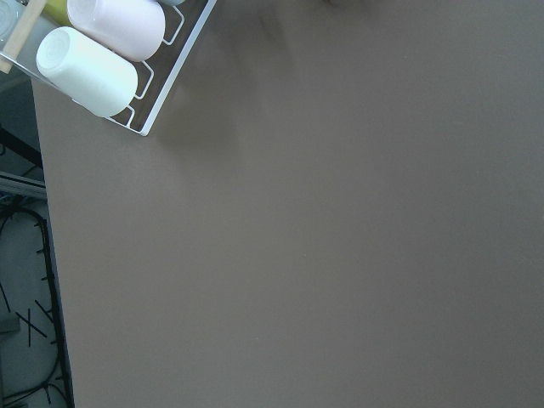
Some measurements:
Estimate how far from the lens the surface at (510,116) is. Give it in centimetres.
About 43.5 cm
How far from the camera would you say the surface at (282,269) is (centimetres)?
About 46.9 cm
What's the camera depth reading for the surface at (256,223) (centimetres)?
About 48.5 cm
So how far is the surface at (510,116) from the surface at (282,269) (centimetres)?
About 30.7 cm
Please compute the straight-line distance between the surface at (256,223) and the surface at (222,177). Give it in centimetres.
About 7.5 cm
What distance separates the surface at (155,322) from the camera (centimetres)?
About 49.8 cm
